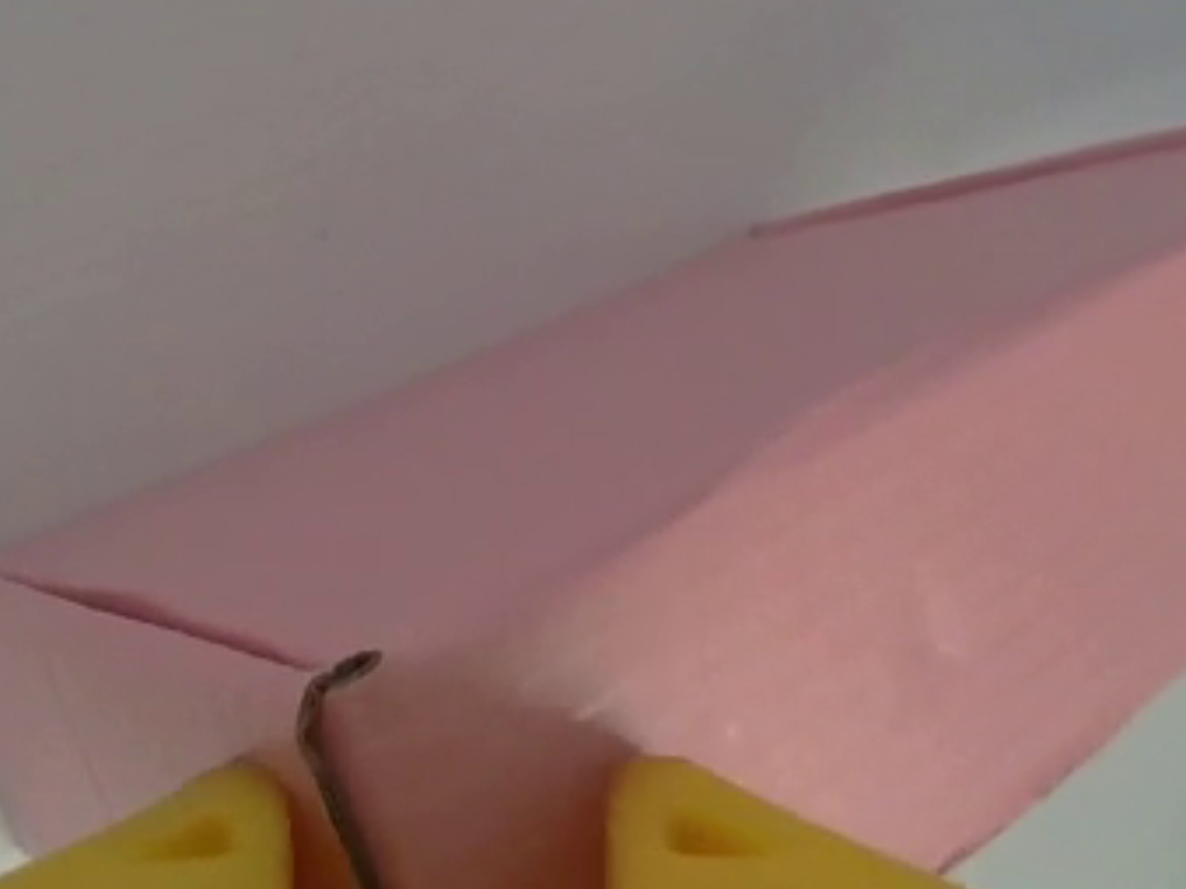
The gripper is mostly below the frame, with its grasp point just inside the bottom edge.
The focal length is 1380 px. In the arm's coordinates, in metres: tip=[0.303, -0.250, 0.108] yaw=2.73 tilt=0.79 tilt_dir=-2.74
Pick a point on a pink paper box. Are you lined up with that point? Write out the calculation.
Pink paper box: at (862, 509)
Going straight down, the gripper lands at: (424, 852)
Error right in the picture ≈ 0.034 m
Error up in the picture ≈ 0.022 m
Picture right, in the arm's axes = (cos(yaw), sin(yaw)) = (cos(2.73), sin(2.73)) = (-0.916, 0.400)
Picture up, in the arm's axes = (-sin(yaw), cos(yaw)) = (-0.400, -0.916)
Move = error right * picture right + error up * picture up = 0.034 * (-0.916, 0.400) + 0.022 * (-0.400, -0.916) = (-0.040, -0.007) m
Target = tip + move = (0.303, -0.250) + (-0.040, -0.007) = (0.263, -0.257) m
Length of the move = sqrt((-0.040)^2 + (-0.007)^2) = 0.041 m
Lined up (within 0.02 m)? 0.041 >= 0.02, so no
